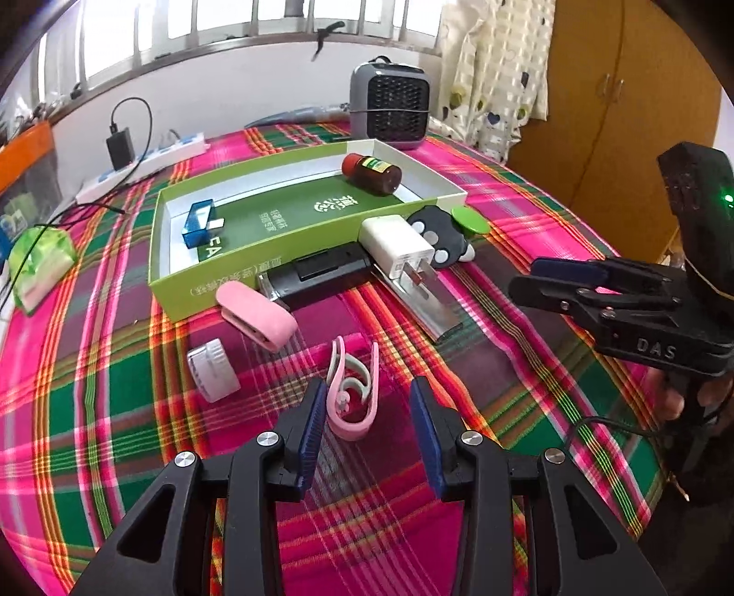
Give the depth of the surface at column 337, row 338 relative to the camera. In cm, please. Tell me briefly. Answer: That's 15.3 cm.
Is distance camera to the surface at column 399, row 141 smaller than 70 cm? True or false? Answer: true
When you look at this picture and think about how far things are from the camera, which would you say is nearer, the surface at column 574, row 284 or the surface at column 545, row 117? Tell me briefly. Answer: The surface at column 574, row 284 is nearer the lens.
Determine the distance from the surface at column 337, row 338 to the surface at column 589, row 309. In cm, please. Tell me briefly. Answer: It's about 13.4 cm.
the camera and the surface at column 589, row 309 more than 7 cm apart? True or false? Answer: true
From the camera, how far is the surface at column 522, row 365 (cm)? Tell me briefly. Answer: Around 15.0 cm.
Less than 30 cm from the camera: is that where the surface at column 216, row 259 is? True or false? Answer: true
Q: distance between the surface at column 522, row 365 and the surface at column 574, row 284 (cm)? Tell me briefly. Answer: 5.8 cm
